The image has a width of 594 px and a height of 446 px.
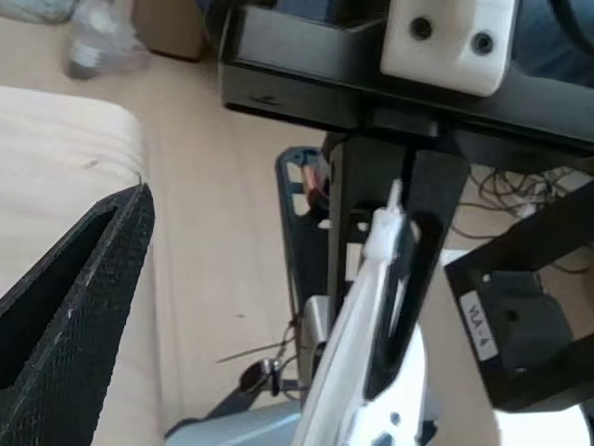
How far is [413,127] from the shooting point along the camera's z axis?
7.34 inches

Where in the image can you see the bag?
(347,413)

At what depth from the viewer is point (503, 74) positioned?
17.9 centimetres

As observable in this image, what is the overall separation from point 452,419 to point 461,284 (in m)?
0.074

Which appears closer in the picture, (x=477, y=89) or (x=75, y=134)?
(x=477, y=89)

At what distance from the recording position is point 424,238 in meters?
0.198

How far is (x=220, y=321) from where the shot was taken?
1279mm

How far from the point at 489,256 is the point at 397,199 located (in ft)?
0.585

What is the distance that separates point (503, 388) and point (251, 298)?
105.5 cm

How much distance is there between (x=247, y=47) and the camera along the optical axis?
0.175 meters

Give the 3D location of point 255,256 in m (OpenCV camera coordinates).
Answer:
(-0.087, 0.075, 1.415)

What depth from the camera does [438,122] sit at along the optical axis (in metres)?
0.187

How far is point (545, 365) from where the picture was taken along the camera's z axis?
0.304 m

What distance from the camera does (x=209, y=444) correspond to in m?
0.774

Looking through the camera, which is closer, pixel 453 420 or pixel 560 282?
pixel 453 420

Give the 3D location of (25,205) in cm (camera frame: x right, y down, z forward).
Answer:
(-15.8, -1.0, 38.0)

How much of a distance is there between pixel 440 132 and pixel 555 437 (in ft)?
0.668

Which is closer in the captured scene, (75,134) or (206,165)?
(75,134)
